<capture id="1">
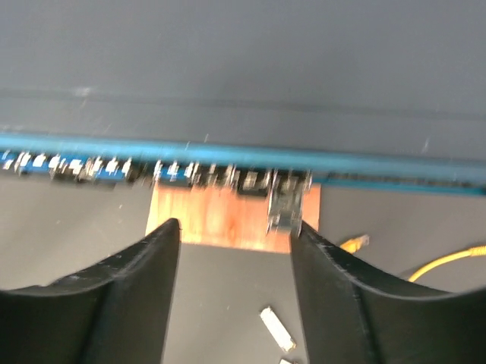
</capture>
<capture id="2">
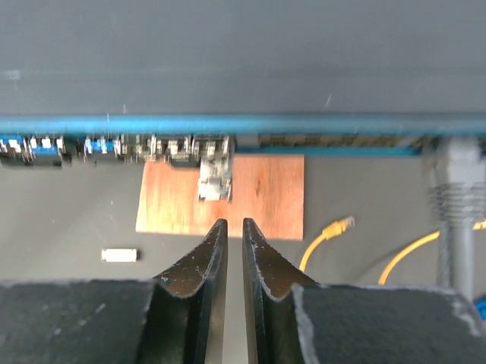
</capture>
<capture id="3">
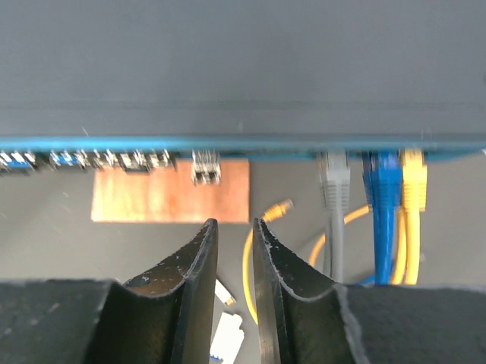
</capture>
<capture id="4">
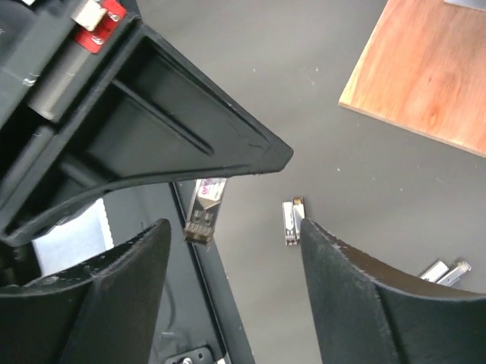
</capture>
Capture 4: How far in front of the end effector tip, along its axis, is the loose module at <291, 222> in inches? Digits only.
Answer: 5.2
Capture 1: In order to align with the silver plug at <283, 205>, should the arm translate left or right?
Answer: right
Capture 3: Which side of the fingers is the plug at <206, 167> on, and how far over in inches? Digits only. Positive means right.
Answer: -0.6
